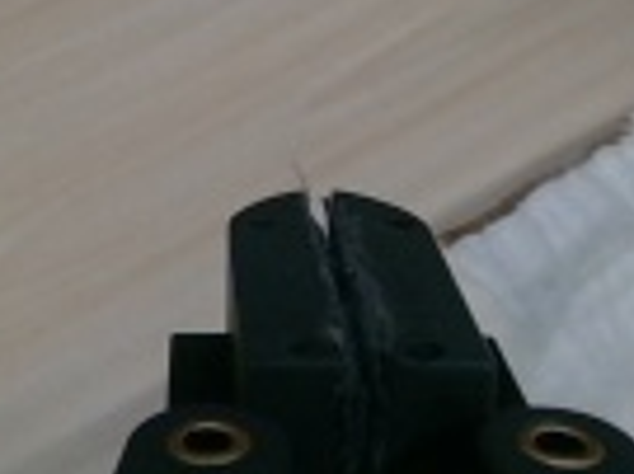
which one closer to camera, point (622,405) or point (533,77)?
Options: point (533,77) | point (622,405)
point (622,405)
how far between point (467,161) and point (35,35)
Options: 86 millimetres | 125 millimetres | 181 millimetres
125 millimetres
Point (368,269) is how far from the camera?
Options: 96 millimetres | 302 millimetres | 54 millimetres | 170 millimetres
96 millimetres
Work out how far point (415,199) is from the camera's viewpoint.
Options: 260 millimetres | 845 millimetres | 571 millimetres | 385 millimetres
260 millimetres
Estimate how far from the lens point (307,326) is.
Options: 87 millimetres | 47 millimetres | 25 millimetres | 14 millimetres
87 millimetres
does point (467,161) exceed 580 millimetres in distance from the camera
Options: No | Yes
No
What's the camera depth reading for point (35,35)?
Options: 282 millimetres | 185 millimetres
282 millimetres
